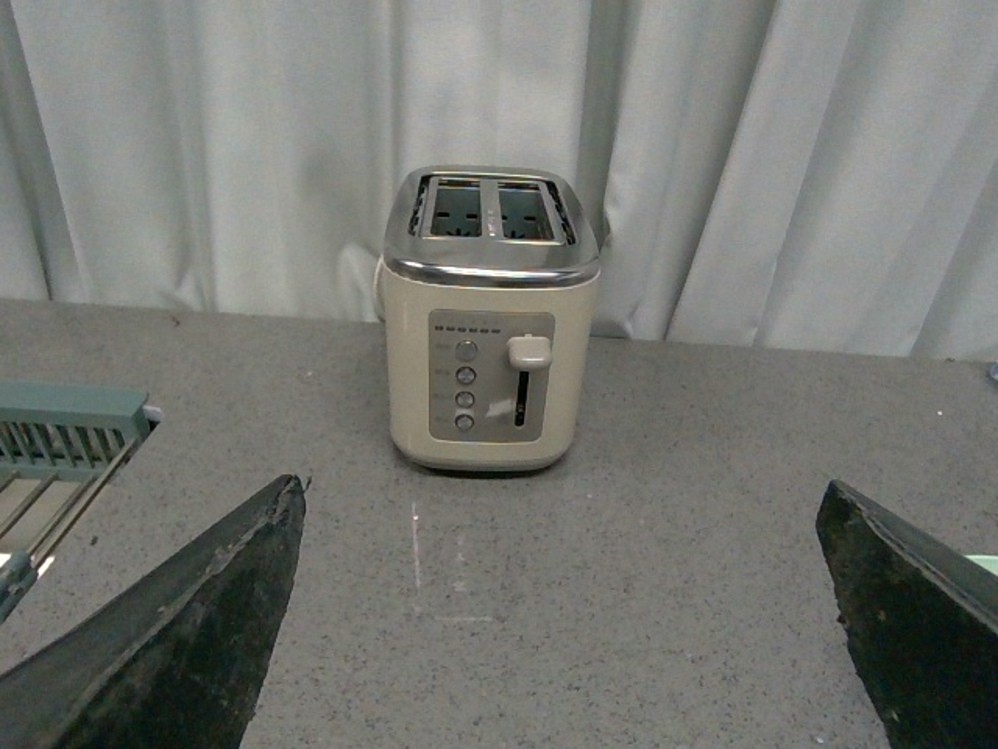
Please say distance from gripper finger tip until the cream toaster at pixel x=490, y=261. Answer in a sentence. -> From the fingertips, the distance to the cream toaster at pixel x=490, y=261 comes to 31.9 centimeters.
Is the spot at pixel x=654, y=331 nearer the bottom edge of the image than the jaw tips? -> No.
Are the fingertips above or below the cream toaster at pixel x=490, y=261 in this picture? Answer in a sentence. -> In the picture, the fingertips are below the cream toaster at pixel x=490, y=261.
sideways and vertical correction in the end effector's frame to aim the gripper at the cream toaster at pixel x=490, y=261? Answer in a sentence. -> To line the gripper up with the cream toaster at pixel x=490, y=261 in its own frame, it should move 1.5 centimeters to the left and 6.7 centimeters down.
